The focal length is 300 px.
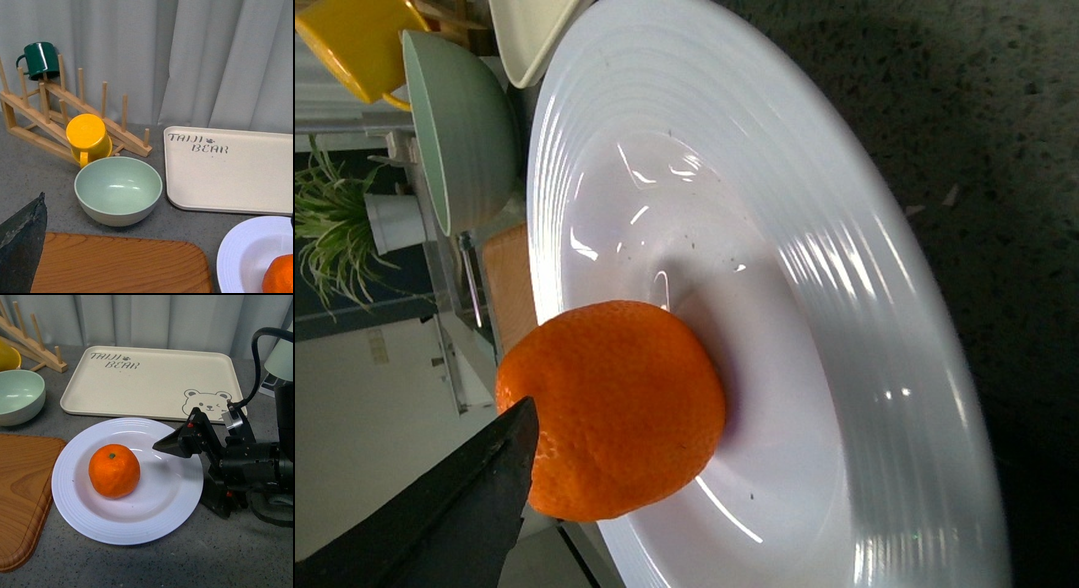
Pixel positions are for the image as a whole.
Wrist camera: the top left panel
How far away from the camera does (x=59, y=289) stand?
0.35 meters

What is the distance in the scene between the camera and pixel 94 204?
1.545 feet

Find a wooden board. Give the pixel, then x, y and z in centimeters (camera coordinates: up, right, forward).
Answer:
(117, 283), at (-17.3, -3.6, 36.3)

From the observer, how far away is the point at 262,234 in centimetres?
43.5

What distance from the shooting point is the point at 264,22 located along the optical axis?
1.964 ft

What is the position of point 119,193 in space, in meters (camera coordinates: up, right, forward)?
(-0.082, -0.047, 0.509)

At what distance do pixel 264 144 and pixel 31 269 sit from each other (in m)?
0.70

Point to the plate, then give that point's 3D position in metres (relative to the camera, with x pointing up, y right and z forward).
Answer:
(240,268), at (-0.162, 0.125, 0.386)

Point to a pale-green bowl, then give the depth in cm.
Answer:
(117, 192), 51.2 cm

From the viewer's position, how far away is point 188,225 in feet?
1.55

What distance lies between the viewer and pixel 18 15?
634 millimetres

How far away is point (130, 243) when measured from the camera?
418mm

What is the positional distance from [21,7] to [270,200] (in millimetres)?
637

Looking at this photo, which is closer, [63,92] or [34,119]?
[34,119]

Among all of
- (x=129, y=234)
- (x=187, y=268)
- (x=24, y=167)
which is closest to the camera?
(x=187, y=268)

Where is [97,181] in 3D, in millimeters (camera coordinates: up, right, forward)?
(-61, -83, 500)

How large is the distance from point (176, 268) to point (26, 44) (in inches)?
22.62

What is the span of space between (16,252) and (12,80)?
715mm

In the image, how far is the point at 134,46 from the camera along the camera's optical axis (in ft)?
2.11

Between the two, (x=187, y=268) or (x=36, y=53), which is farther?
(x=36, y=53)
